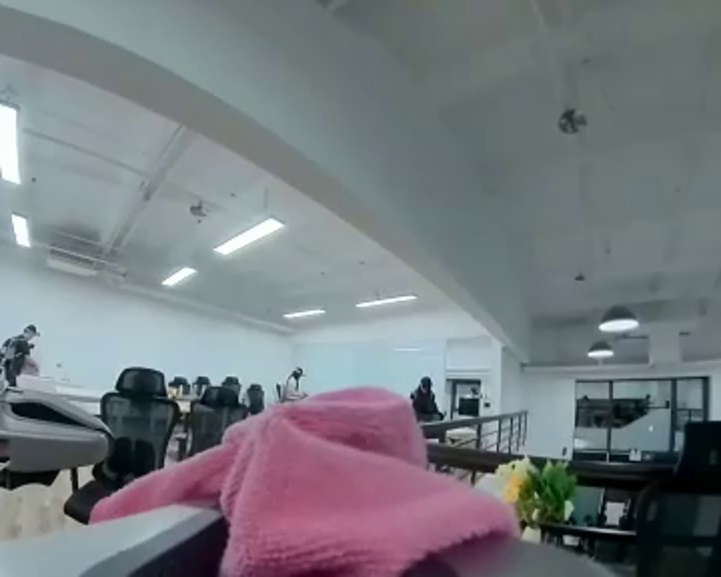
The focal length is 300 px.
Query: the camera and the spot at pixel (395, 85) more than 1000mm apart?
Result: Yes.
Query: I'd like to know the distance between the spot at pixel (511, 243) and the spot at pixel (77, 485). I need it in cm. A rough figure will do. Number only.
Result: 538
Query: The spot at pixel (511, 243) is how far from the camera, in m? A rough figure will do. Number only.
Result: 4.47
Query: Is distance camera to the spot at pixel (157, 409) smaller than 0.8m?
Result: No.
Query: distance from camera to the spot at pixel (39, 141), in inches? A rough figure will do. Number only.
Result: 75
